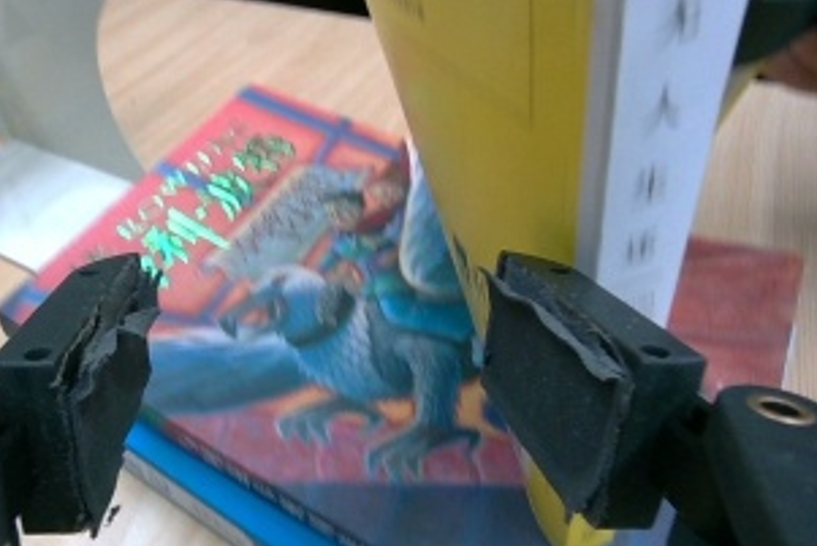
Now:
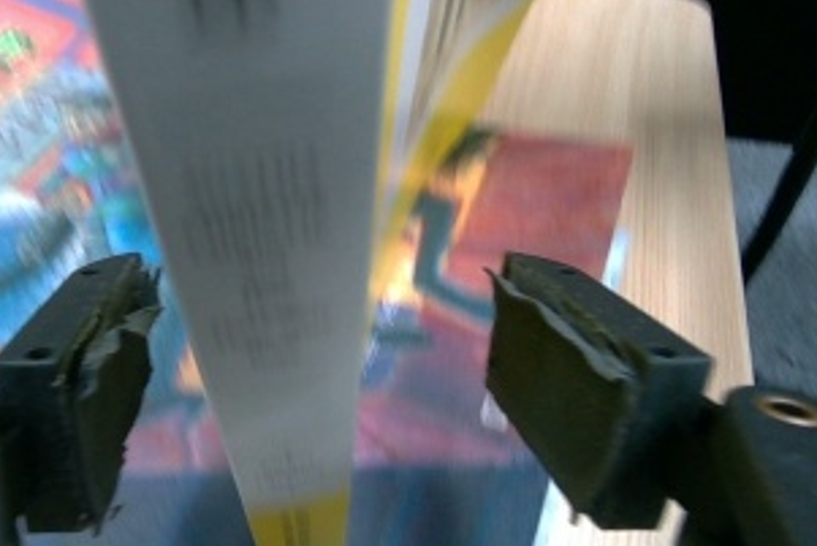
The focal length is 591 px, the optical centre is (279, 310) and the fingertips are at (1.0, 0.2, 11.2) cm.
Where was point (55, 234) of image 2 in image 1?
[341, 303]
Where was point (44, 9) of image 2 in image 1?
[298, 121]
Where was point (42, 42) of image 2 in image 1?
[300, 147]
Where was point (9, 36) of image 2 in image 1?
[276, 143]
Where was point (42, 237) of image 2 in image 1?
[331, 305]
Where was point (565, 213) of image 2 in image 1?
[747, 309]
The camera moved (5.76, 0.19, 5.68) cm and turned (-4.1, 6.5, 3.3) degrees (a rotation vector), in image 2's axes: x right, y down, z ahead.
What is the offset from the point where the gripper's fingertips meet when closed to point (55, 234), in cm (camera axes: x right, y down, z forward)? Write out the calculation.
Same point in image 1: (341, 303)
Lens distortion: small
Corrected for the turn = (341, 303) rotated by (4.1, -6.5, -3.3) degrees = (272, 259)
Shift in x = 272 - 55 = 217 px
Pixels from centre = 272 - 279 = -7 px
Depth = (focal length * move right - pixels from centre * move ahead) / shift = (591 * 5.76 - (-7) * 5.68) / 217 = (3404.16 - (-39.76)) / 217 = 3443.92 / 217 = 15.9 cm
Right of the camera = (x - centre x) * depth / focal length = (55 - 279) * 15.9 / 591 = -6.0 cm
Down from the camera = (y - centre y) * depth / focal length = (234 - 310) * 15.9 / 591 = -2.0 cm
From the fingertips = (right, down, depth) - fingertips = (-6.0, -2.0, 15.9) - (1.0, 0.2, 11.2) = (-7.0, -2.2, 4.7) cm
Would closing now pinch that exact spot? no
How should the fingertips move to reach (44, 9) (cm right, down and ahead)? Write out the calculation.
Same point in image 1: (298, 121)
Lens distortion: small
Corrected for the turn = (298, 121) rotated by (4.1, -6.5, -3.3) degrees = (218, 73)
Shift in x = 218 - 44 = 174 px
Pixels from centre = 218 - 279 = -61 px
Depth = (focal length * move right - pixels from centre * move ahead) / shift = (591 * 5.76 - (-61) * 5.68) / 174 = (3404.16 - (-346.48)) / 174 = 3750.64 / 174 = 21.6 cm
Right of the camera = (x - centre x) * depth / focal length = (44 - 279) * 21.6 / 591 = -8.6 cm
Down from the camera = (y - centre y) * depth / focal length = (9 - 310) * 21.6 / 591 = -11.0 cm
From the fingertips = (right, down, depth) - fingertips = (-8.6, -11.0, 21.6) - (1.0, 0.2, 11.2) = (-9.6, -11.2, 10.4) cm
Would closing now pinch that exact spot? no
